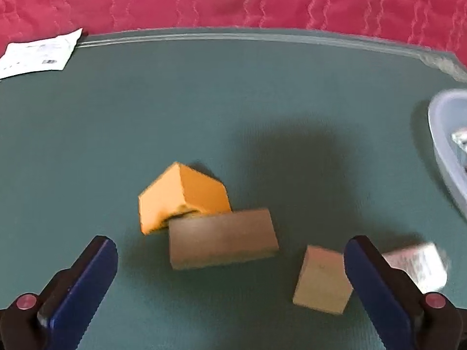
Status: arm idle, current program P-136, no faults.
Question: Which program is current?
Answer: The current program is P-136.

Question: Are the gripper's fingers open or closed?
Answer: Open, spread apart

Question: wondering how long the tan block @ <222, 246> is
Say it as you would aloud.
Answer: six centimetres

Question: What's the distance between the tan block @ <222, 246> and the desk @ <37, 152>? Say it as you would aloud.
Answer: eighteen centimetres

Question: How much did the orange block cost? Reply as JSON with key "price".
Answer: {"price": "can't tell from the photo"}

Question: distance camera the tan block @ <222, 246>
Say it as you would aloud.
Answer: sixteen centimetres

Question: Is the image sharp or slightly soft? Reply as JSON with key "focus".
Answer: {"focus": "slightly soft"}

